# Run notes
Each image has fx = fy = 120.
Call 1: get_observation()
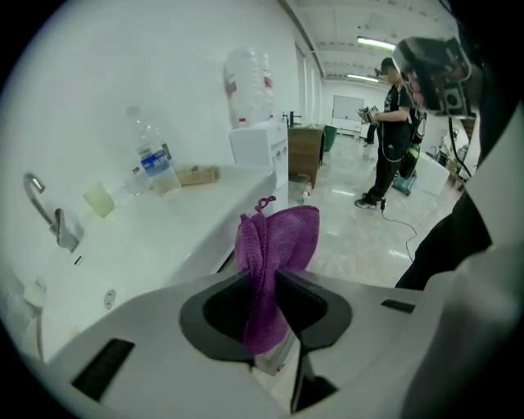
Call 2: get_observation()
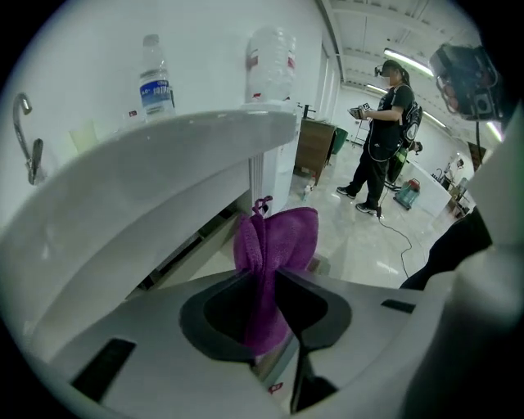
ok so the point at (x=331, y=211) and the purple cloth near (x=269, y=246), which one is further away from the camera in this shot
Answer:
The point at (x=331, y=211).
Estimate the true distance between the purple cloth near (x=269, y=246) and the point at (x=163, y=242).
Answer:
5.0 in.
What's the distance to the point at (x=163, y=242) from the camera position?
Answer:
4.8 in.
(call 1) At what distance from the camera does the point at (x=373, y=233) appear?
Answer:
37.1 in.
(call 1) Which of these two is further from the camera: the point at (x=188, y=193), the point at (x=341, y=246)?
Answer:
The point at (x=341, y=246).
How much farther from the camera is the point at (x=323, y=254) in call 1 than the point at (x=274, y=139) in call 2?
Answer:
28.6 in.
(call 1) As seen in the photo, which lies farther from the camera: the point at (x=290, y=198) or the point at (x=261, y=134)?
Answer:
The point at (x=290, y=198).
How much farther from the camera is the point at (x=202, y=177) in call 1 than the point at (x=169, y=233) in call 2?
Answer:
6.7 in.
